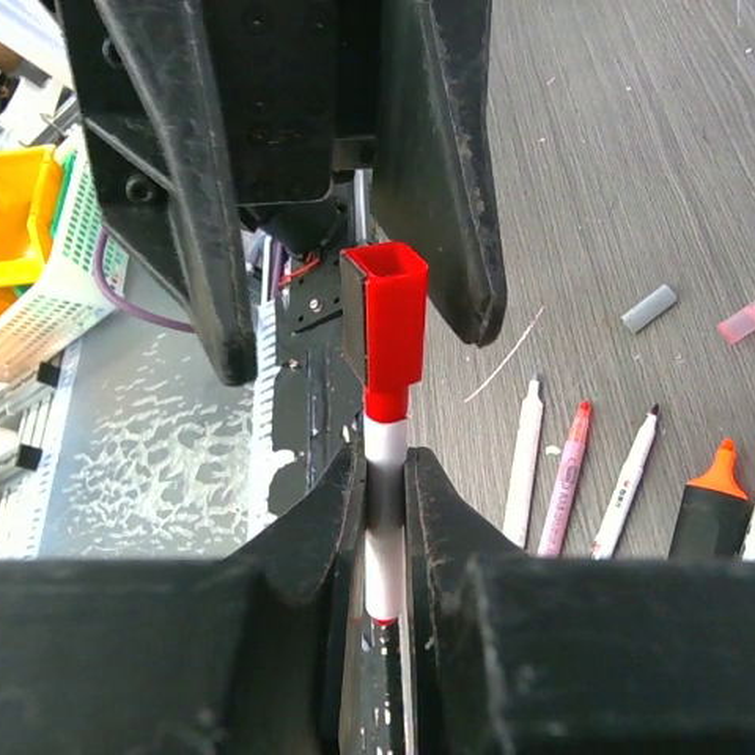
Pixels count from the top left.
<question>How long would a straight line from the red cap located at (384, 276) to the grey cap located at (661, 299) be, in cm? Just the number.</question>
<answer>28.3</answer>
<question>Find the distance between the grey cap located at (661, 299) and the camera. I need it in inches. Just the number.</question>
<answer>13.5</answer>
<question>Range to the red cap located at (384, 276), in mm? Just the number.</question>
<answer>106</answer>
